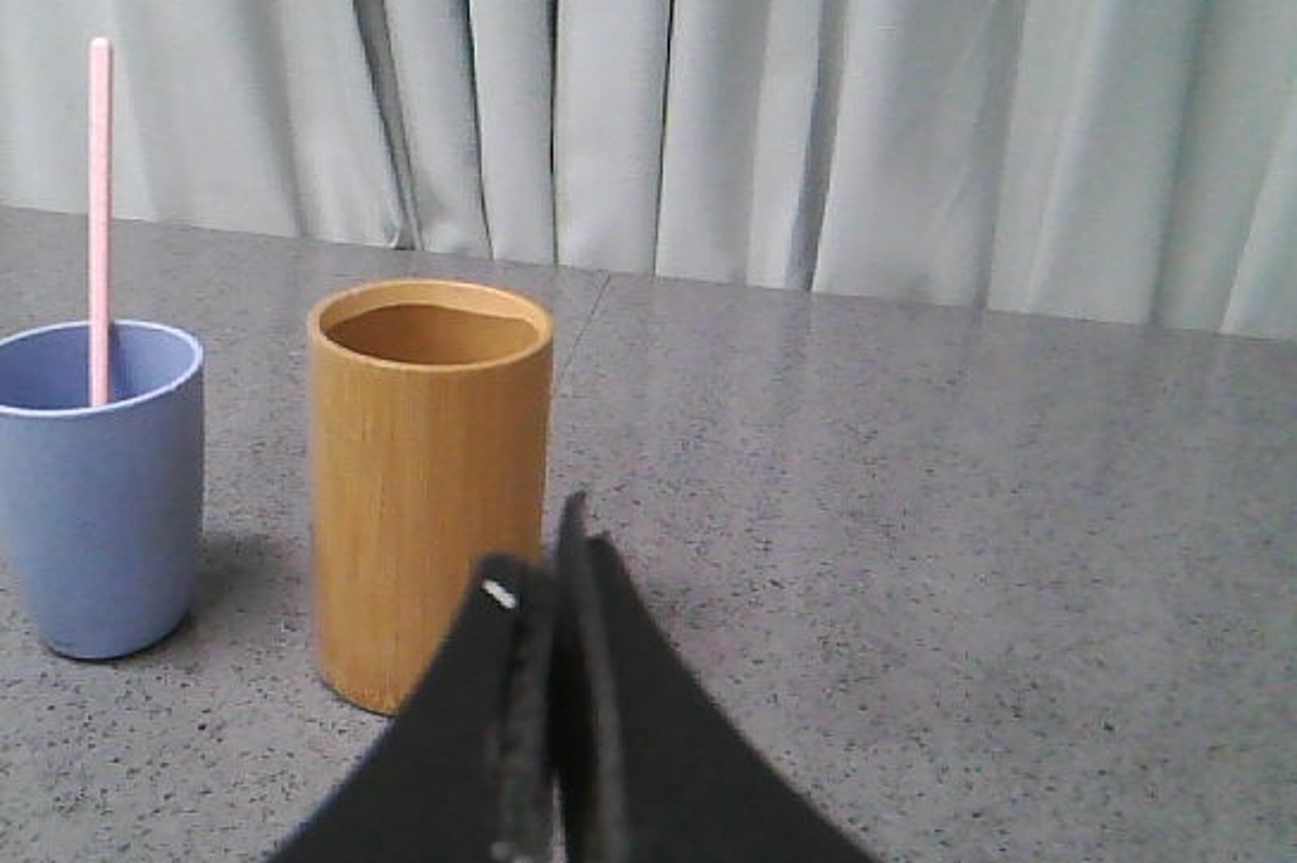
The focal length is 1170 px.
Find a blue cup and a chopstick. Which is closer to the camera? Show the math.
Blue cup: at (84, 487), depth ≈ 38.2 cm
Chopstick: at (101, 213), depth ≈ 43.7 cm
Depths: 38.2 < 43.7
Answer: blue cup
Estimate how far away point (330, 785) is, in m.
0.368
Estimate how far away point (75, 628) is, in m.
0.410
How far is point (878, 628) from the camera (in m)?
0.453
